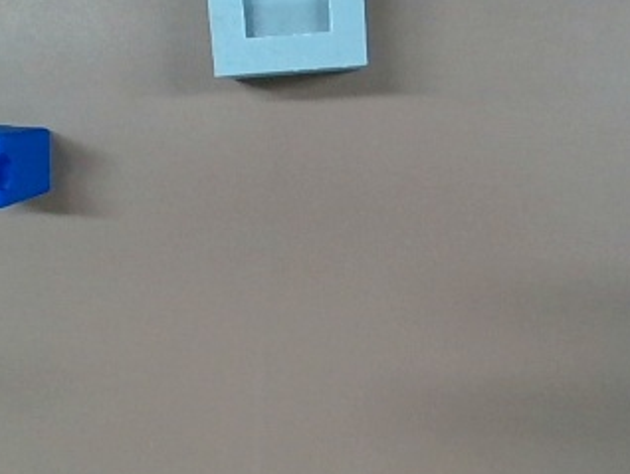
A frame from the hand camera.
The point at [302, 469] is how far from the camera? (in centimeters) 58.1
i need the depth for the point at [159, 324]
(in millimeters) 564
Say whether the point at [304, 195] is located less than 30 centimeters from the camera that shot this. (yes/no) no
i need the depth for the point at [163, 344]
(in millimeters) 567
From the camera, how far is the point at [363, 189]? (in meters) 0.543
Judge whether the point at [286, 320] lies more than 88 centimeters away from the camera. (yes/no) no
